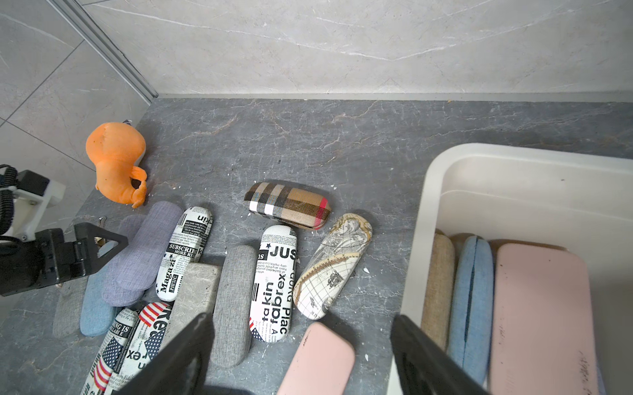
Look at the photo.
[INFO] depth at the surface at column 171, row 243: 403mm
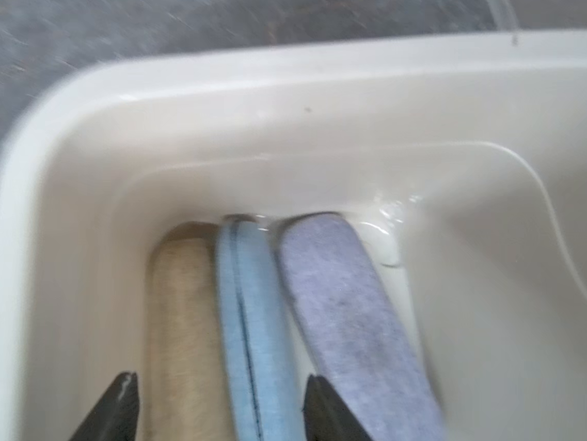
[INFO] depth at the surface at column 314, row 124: 138mm
